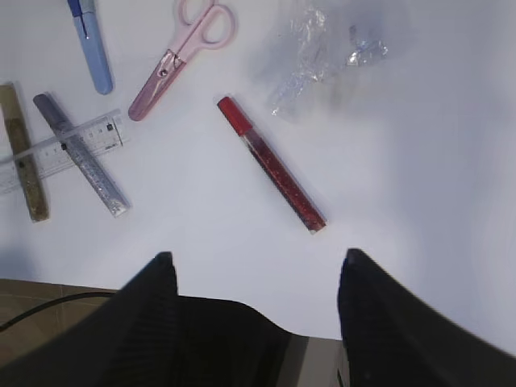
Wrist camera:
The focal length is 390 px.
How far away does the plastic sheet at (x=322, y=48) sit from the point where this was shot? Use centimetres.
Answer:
30.0 cm.
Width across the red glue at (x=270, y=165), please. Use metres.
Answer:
0.016 m.
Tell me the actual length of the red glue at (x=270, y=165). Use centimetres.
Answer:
13.1 cm.
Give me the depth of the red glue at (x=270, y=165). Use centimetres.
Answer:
31.6 cm.
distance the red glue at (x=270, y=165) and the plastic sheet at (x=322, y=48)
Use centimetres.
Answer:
9.7 cm.
